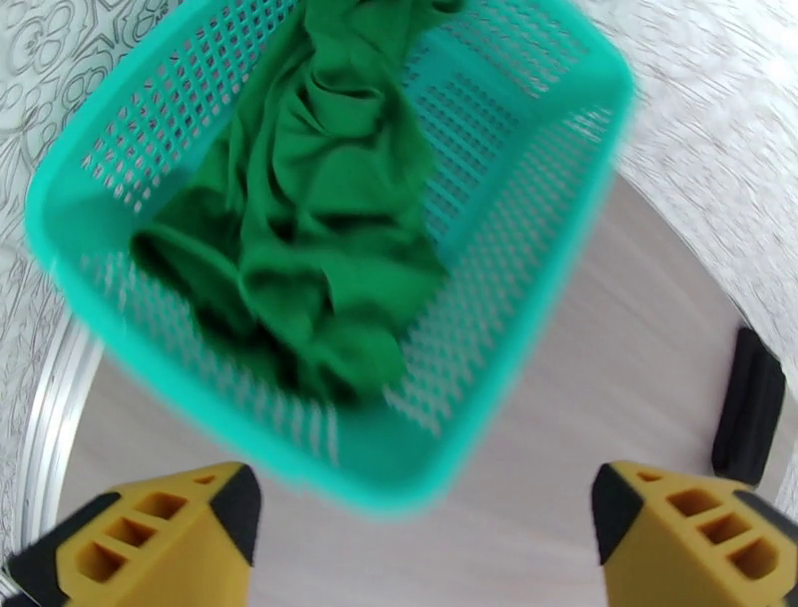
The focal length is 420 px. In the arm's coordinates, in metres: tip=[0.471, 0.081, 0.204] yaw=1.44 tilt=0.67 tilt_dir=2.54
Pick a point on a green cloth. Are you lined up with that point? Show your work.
Green cloth: pixel (294, 245)
Spot straight below the gripper: (327, 409)
Error right in the picture ≈ -0.020 m
Error up in the picture ≈ 0.089 m
Picture right, in the arm's axes = (cos(yaw), sin(yaw)) = (cos(1.44), sin(1.44)) = (0.130, 0.991)
Picture up, in the arm's axes = (-sin(yaw), cos(yaw)) = (-0.991, 0.130)
Move = error right * picture right + error up * picture up = -0.020 * (0.130, 0.991) + 0.089 * (-0.991, 0.130) = (-0.091, -0.008) m
Goal = tip + move = (0.471, 0.081) + (-0.091, -0.008) = (0.380, 0.073) m
Distance to move = sqrt((-0.091)^2 + (-0.008)^2) = 0.091 m
Lined up (within 0.02 m)? 0.091 >= 0.02, so no
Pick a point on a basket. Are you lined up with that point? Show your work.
Basket: pixel (519, 91)
Spot straight below the gripper: (327, 409)
Error right in the picture ≈ 0.160 m
Error up in the picture ≈ 0.255 m
Picture right, in the arm's axes = (cos(yaw), sin(yaw)) = (cos(1.44), sin(1.44)) = (0.130, 0.991)
Picture up, in the arm's axes = (-sin(yaw), cos(yaw)) = (-0.991, 0.130)
Move = error right * picture right + error up * picture up = 0.160 * (0.130, 0.991) + 0.255 * (-0.991, 0.130) = (-0.232, 0.192) m
Goal = tip + move = (0.471, 0.081) + (-0.232, 0.192) = (0.239, 0.273) m
Distance to move = sqrt((-0.232)^2 + 0.192^2) = 0.301 m
Lined up (within 0.02 m)? 0.301 >= 0.02, so no
